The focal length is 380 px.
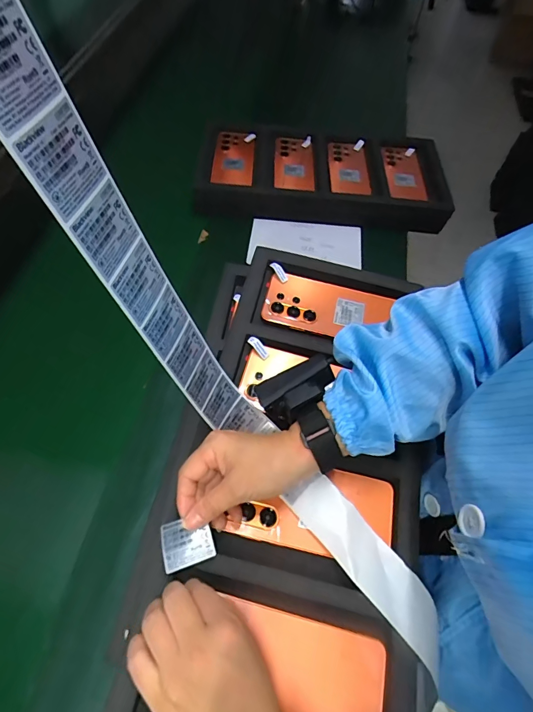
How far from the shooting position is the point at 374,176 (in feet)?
2.434

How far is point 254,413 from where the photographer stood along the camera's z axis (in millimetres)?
371

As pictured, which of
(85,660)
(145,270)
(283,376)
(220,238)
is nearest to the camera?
(145,270)

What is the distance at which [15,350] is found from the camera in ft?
1.607

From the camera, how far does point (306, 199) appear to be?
0.706m

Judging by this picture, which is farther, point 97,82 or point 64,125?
point 97,82

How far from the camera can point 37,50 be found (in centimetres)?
14.9

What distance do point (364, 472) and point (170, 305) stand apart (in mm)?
249

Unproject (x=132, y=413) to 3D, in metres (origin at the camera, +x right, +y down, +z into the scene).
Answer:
(-0.183, 0.079, 0.528)

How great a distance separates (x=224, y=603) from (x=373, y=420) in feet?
0.555

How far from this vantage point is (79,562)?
0.474 metres

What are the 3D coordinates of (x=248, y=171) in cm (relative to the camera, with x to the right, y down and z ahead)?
(-3.4, -34.9, 72.9)

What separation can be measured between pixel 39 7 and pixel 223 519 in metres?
1.931

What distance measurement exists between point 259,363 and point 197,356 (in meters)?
0.138

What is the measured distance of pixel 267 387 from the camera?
1.142 ft

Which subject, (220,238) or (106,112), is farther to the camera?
(106,112)

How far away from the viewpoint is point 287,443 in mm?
310

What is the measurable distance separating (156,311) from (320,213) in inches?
22.39

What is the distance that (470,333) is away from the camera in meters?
0.280

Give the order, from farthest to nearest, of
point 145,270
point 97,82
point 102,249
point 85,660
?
point 97,82 → point 85,660 → point 145,270 → point 102,249

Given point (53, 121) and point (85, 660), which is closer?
point (53, 121)

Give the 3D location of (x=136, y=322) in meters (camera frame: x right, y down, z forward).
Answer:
(-0.077, -0.020, 0.228)
